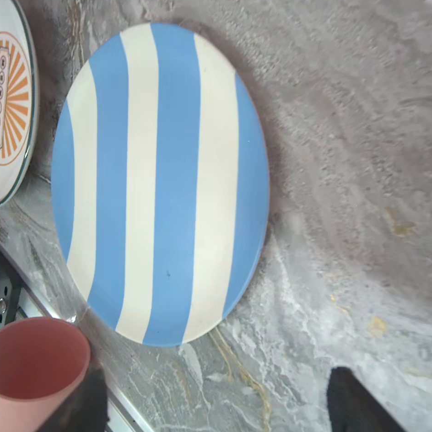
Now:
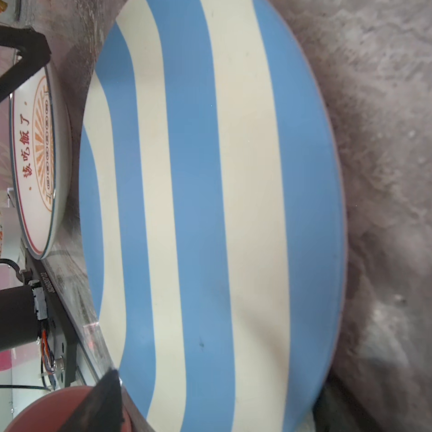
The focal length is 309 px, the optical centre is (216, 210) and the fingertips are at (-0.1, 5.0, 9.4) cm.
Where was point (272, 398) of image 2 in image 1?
[218, 294]
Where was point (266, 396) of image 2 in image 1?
[214, 295]
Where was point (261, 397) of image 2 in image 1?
[210, 297]
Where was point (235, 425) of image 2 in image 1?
[190, 319]
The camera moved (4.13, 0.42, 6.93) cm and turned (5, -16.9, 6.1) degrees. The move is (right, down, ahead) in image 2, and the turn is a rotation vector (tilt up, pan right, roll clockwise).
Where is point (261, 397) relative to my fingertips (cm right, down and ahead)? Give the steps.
Match in image 1: (210, 297)
Lens distortion: small
Without the rotation = (210, 297) rotated by (-5, 16.9, -6.1) degrees = (316, 327)
Parallax in y = 327 − 397 = -70 px
Pixels from centre = 327 − 210 = 117 px
Depth = (focal length × move down − pixels from centre × move ahead) ÷ parallax = (309 × 0.42 − 117 × 6.93) ÷ (-70) = (129.78 − 810.81) ÷ (-70) = -681.03 ÷ (-70) = 9.7 cm
Right of the camera ≈ 1.4 cm
Down from the camera ≈ 5.5 cm
Offset = (right, down, depth) − fingertips = (1.4, 5.5, 9.7) − (-0.1, 5.0, 9.4) = (1.5, 0.5, 0.3) cm
If I closed now, would that point be between the fingertips? yes
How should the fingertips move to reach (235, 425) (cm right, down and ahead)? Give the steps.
Match in image 1: (190, 319)
Lens distortion: small
Without the rotation = (190, 319) rotated by (-5, 16.9, -6.1) degrees = (297, 351)
Parallax in y = 351 − 425 = -74 px
Pixels from centre = 351 − 210 = 141 px
Depth = (focal length × move down − pixels from centre × move ahead) ÷ parallax = (309 × 0.42 − 141 × 6.93) ÷ (-74) = (129.78 − 977.13) ÷ (-74) = -847.35 ÷ (-74) = 11.5 cm
Right of the camera ≈ 0.7 cm
Down from the camera ≈ 7.5 cm
Offset = (right, down, depth) − fingertips = (0.7, 7.5, 11.5) − (-0.1, 5.0, 9.4) = (0.8, 2.5, 2.1) cm
If I closed now, would that point be between the fingertips? no
